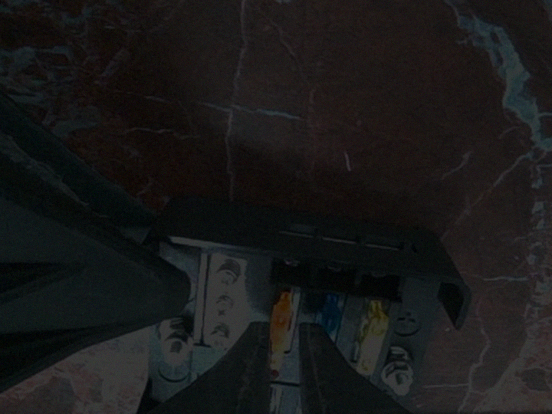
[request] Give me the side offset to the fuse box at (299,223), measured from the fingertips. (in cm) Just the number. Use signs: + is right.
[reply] 0.9
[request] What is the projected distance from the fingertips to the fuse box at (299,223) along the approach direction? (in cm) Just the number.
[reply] 3.0
